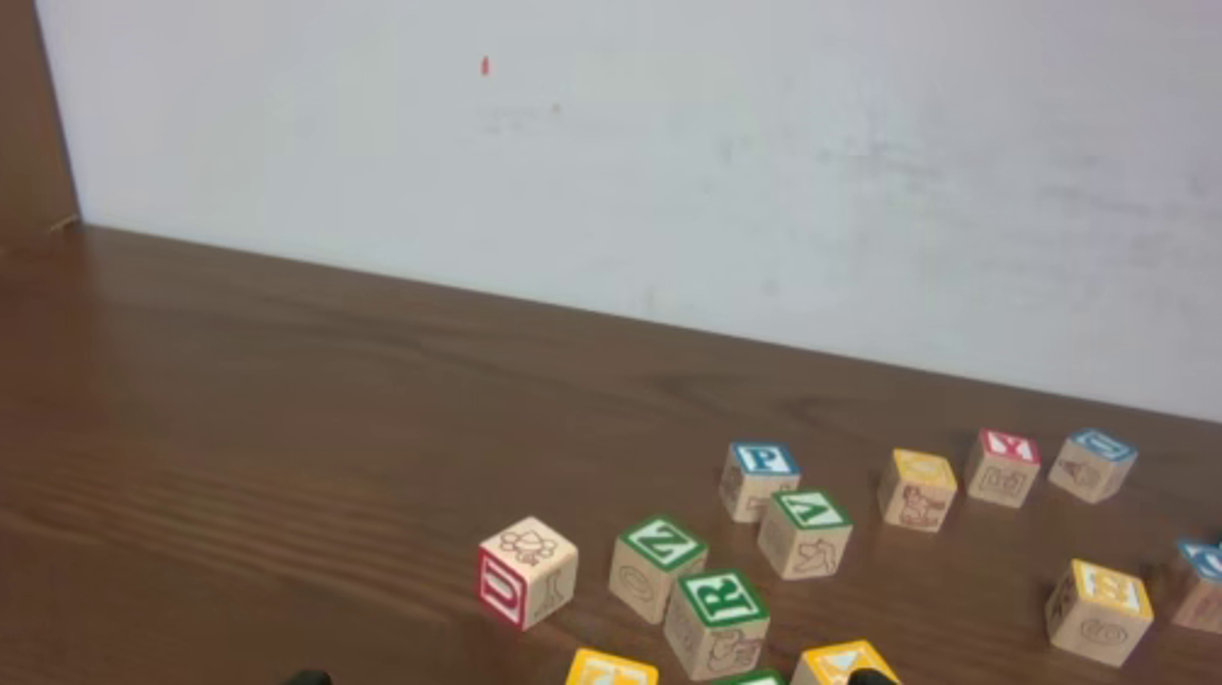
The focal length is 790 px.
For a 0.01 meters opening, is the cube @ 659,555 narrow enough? no
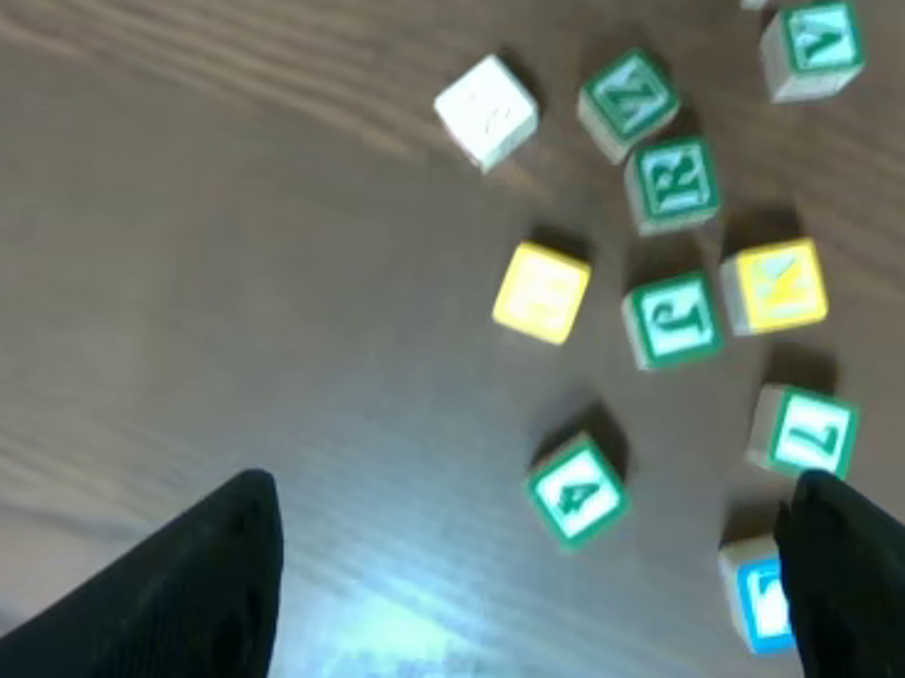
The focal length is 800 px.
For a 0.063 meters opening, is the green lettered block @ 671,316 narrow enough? yes
